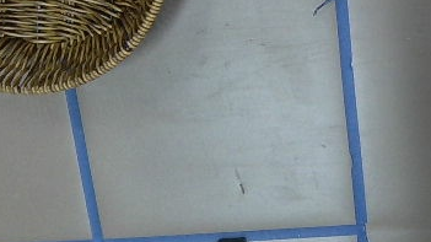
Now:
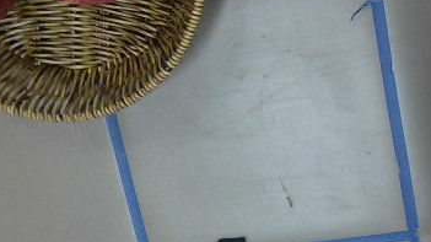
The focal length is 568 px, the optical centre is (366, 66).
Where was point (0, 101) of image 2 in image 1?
out of view
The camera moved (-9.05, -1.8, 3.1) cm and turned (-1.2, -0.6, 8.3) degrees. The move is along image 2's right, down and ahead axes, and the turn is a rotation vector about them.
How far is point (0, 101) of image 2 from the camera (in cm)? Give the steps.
Match in image 1: out of view, so can't triangulate
Depth by eye ≈ 41.7 cm
